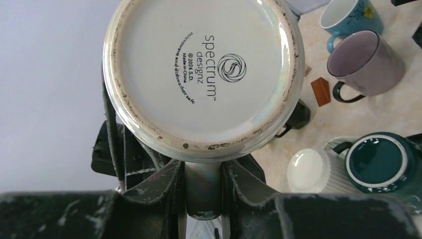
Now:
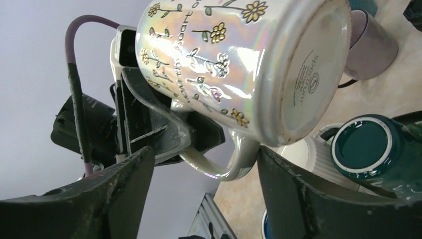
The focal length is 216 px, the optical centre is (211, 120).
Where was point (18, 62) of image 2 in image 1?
[27, 66]
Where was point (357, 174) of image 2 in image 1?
[371, 188]
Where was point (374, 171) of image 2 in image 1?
[389, 186]
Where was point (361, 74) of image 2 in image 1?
[369, 90]
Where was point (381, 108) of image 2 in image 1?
[389, 123]
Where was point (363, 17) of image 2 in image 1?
[373, 38]
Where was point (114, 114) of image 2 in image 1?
hidden
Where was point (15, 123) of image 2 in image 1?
[22, 126]
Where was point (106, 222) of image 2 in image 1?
on the gripper
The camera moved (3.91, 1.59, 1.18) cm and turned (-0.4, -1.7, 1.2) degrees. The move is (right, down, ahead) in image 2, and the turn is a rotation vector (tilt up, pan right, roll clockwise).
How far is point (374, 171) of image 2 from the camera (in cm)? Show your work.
In image 1: (389, 186)
Lens distortion: small
Without the rotation = (389, 186) rotated by (0.4, 1.7, -1.2) degrees = (401, 182)
Shift in x = 401 - 374 = 27 px
Pixels from centre = 401 - 211 = 190 px
Depth = (focal length · move right - pixels from centre · move ahead) / shift = (216 · 3.91 - 190 · 1.18) / 27 = (844.56 - 224.2) / 27 = 620.36 / 27 = 23.0 cm
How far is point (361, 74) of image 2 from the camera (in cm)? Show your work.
In image 1: (369, 90)
Lens distortion: small
Without the rotation = (369, 90) rotated by (0.4, 1.7, -1.2) degrees = (379, 84)
Shift in x = 379 - 361 = 18 px
Pixels from centre = 379 - 211 = 168 px
Depth = (focal length · move right - pixels from centre · move ahead) / shift = (216 · 3.91 - 168 · 1.18) / 18 = (844.56 - 198.24) / 18 = 646.32 / 18 = 35.9 cm
